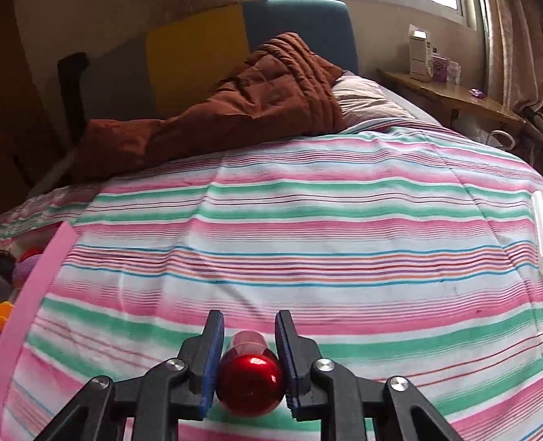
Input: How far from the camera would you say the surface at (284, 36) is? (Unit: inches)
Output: around 19.1 inches
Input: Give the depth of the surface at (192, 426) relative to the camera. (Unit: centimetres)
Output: around 10.2 centimetres
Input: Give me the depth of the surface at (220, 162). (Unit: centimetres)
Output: around 34.3 centimetres
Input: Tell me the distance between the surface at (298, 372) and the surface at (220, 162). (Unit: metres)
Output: around 0.313 metres
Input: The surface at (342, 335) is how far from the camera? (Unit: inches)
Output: around 5.7 inches
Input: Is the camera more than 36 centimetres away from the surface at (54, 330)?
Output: no
